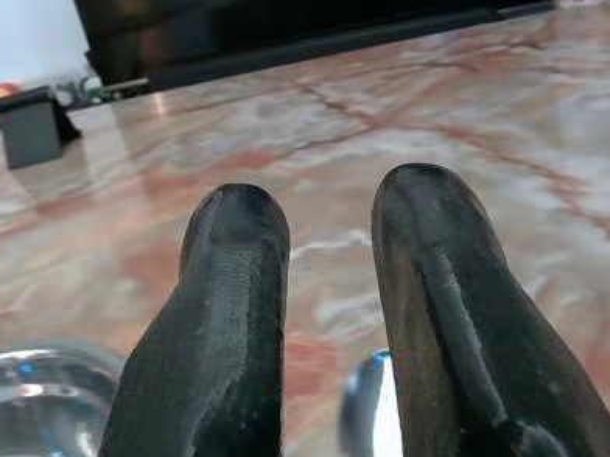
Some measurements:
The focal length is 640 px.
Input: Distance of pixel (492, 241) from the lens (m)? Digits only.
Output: 0.085
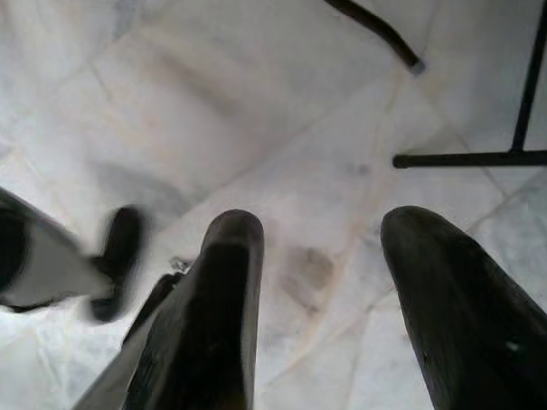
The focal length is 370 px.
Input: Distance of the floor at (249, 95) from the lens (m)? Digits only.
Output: 0.620
